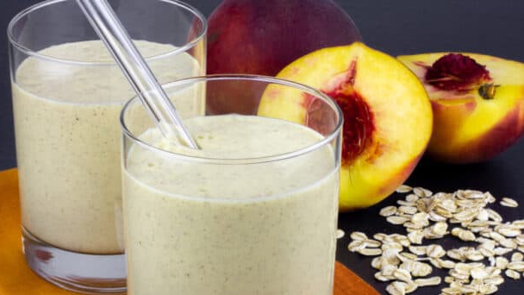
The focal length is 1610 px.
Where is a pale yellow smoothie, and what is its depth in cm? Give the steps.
Position in the image: (77, 141)
Edges: (57, 246), (98, 40)
Apparent size = √((98 - 57)² + (246 - 40)²) = 210 px
Real size ≈ 8.3 cm
Depth = focal length · real size / apparent size = 1610 · 8.3 / 210 = 63.6 cm
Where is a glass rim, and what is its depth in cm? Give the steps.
Position in the image: (251, 159)
Edges: (120, 122), (342, 117)
Apparent size = √((342 - 120)² + (122 - 117)²) = 222 px
Real size ≈ 7.7 cm
Depth = focal length · real size / apparent size = 1610 · 7.7 / 222 = 55.8 cm
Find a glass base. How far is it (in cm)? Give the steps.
Position in the image: (76, 267)
Edges: (23, 251), (125, 283)
Apparent size = √((125 - 23)² + (283 - 251)²) = 107 px
Real size ≈ 4.3 cm
Depth = focal length · real size / apparent size = 1610 · 4.3 / 107 = 64.7 cm
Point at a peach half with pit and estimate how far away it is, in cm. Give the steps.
Position in the image: (366, 116)
Edges: (311, 53), (408, 175)
Apparent size = √((408 - 311)² + (175 - 53)²) = 156 px
Real size ≈ 6.9 cm
Depth = focal length · real size / apparent size = 1610 · 6.9 / 156 = 71.2 cm
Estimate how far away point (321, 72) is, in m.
0.702
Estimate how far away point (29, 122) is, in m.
0.638
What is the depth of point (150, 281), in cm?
56.6
